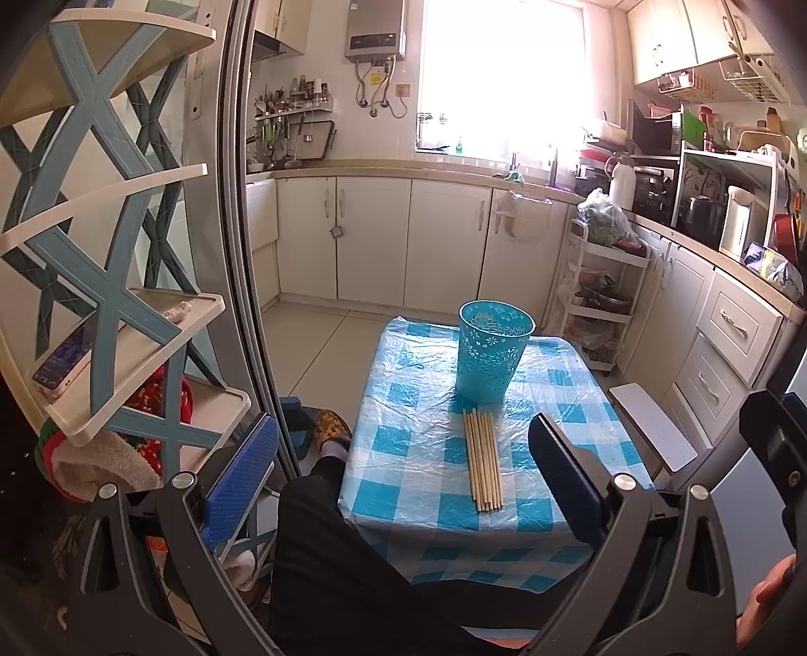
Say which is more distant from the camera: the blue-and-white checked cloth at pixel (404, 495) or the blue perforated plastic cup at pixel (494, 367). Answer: blue perforated plastic cup
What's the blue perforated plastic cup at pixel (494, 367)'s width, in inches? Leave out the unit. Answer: 4.6
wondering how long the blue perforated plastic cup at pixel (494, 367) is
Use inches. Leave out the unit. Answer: 7.9
